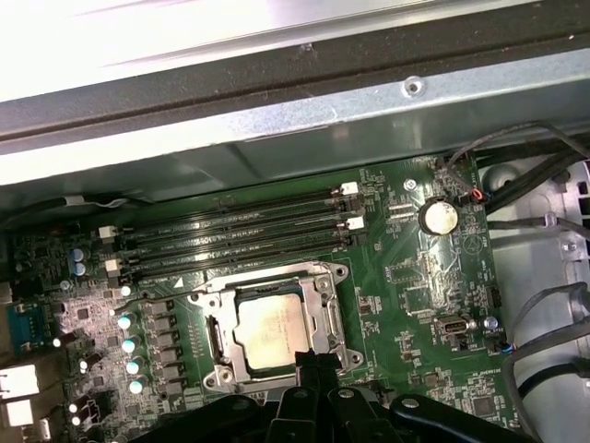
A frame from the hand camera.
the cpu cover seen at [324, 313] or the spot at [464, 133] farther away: The cpu cover seen at [324, 313]
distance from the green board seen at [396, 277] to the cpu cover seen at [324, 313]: 2.0 in
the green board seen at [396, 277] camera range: 9.1 in
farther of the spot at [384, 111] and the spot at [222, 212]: The spot at [222, 212]
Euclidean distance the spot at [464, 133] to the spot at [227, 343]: 7.1 in
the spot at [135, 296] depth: 9.2 in
